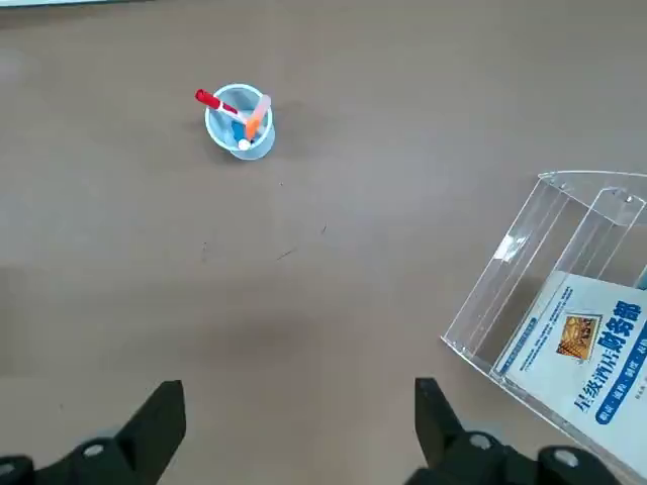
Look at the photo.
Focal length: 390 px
### How far the fingers are from the white booklet?
Options: 32in | 10in | 5in | 18in
18in

